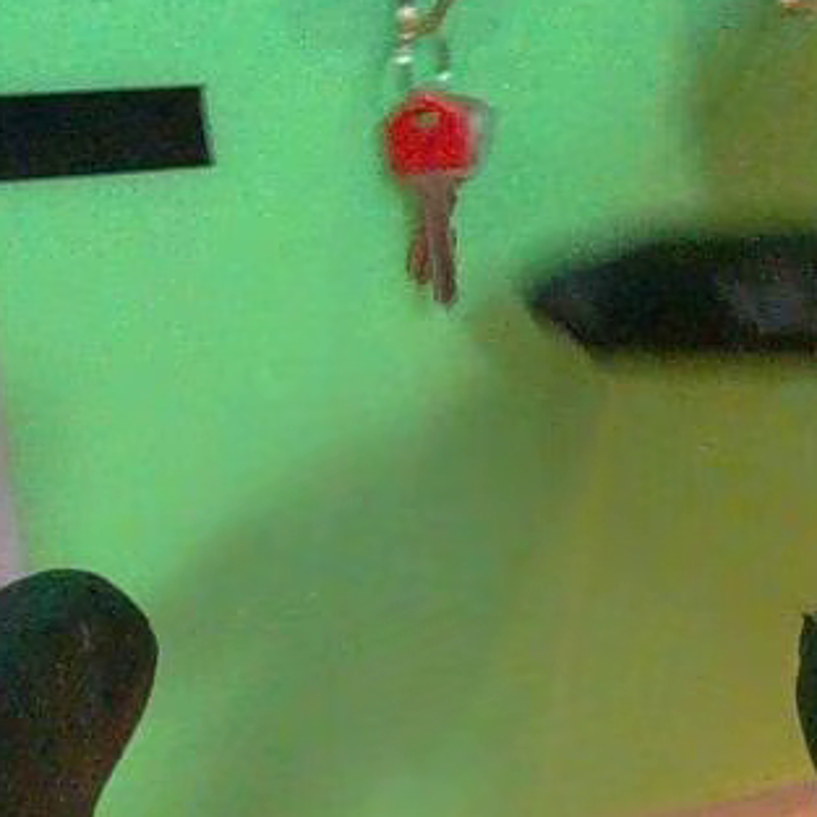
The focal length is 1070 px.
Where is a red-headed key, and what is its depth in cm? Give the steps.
Pixel: (434, 131)
Edges: (409, 265), (443, 94)
Apparent size = sqrt((443 - 409)^2 + (265 - 94)^2) = 174 px
True size ≈ 3.8 cm
Depth = focal length * true size / apparent size = 1070 * 3.8 / 174 = 23.4 cm
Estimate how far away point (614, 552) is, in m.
0.32
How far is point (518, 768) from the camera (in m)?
0.36
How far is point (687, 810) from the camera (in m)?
0.40
